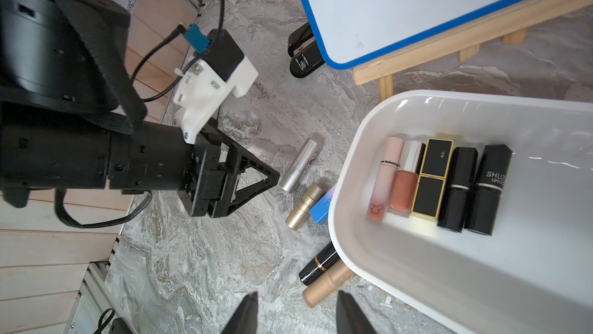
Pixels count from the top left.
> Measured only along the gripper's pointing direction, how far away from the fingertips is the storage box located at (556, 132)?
106 mm.
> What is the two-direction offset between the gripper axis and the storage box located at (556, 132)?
Right 193 mm, up 45 mm.
